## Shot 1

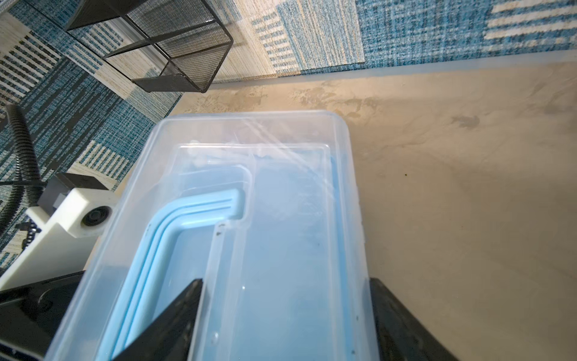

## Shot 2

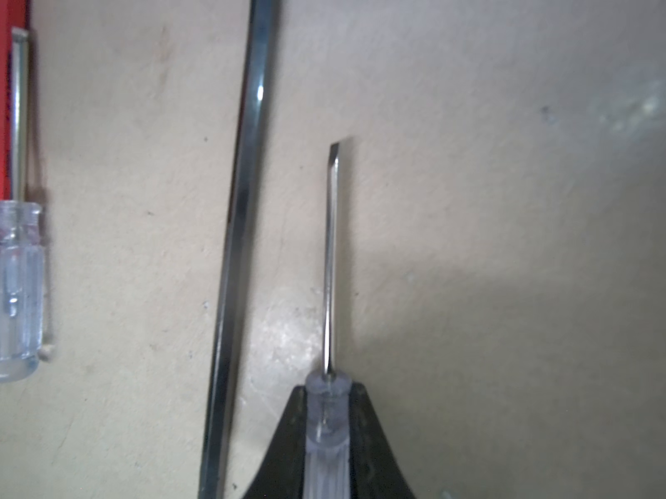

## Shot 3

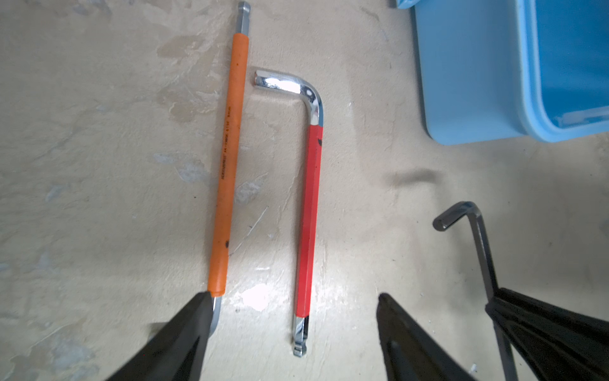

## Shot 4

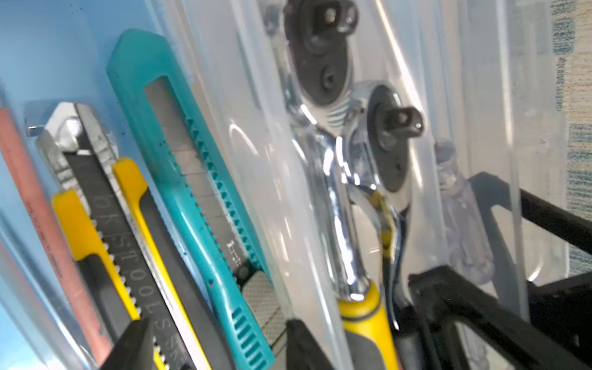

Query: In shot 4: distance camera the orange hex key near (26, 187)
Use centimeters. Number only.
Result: 15.3
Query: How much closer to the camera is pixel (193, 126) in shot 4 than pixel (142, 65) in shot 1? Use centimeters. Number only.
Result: 51.2
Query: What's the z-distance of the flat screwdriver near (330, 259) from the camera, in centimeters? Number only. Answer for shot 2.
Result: 9.7
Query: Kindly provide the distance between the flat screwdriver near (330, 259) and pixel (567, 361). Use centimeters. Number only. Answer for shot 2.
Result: 7.6
